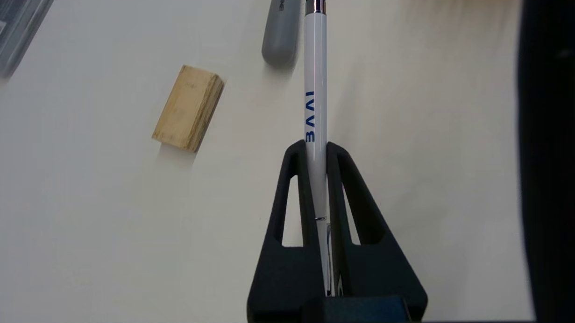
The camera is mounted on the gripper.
[request] the pen at (315, 77) vs the point at (276, 11), which is further away
[reply] The point at (276, 11) sits farther back.
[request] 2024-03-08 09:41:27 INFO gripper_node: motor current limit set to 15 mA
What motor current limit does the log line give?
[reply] 15 mA
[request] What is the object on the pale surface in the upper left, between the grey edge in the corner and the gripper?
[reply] It is a small rectangular wooden block.
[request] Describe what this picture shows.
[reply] A black gripper holds a white pen with blue lettering above a pale surface, with a small wooden block and a rounded grey object nearby.
[request] the point at (461, 137) or the point at (54, 154) nearer to camera
[reply] Closer: the point at (461, 137)
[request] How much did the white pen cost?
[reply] Can't tell from the photo.
[request] Does the camera see the point at (111, 101) from a shorter distance than the point at (423, 283)? (Y/N)
[reply] N.
[request] The point at (223, 161) is how far from the camera? Measure in cm.
[reply] I'd say 22.9 centimetres.
